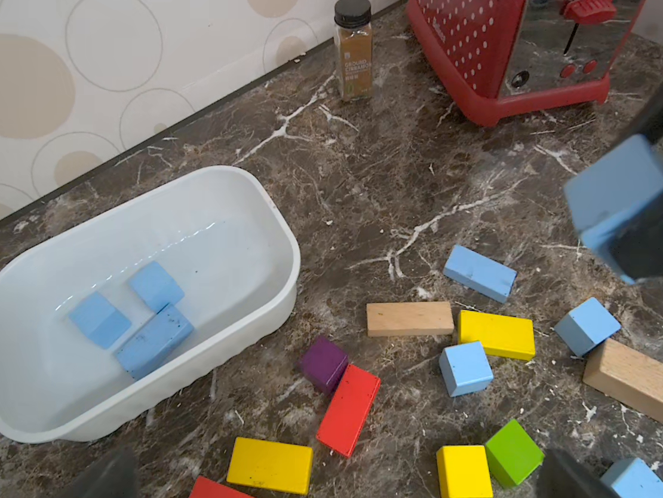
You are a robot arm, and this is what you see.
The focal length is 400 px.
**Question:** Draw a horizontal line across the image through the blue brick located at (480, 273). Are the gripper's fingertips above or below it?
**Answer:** In the image, the gripper's fingertips are below the blue brick located at (480, 273).

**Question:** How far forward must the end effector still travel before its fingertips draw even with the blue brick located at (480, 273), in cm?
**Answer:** 25.8 centimeters along the approach axis.

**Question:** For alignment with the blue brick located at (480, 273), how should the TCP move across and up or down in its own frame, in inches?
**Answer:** Move 5.2 inches right and 4.1 inches down.

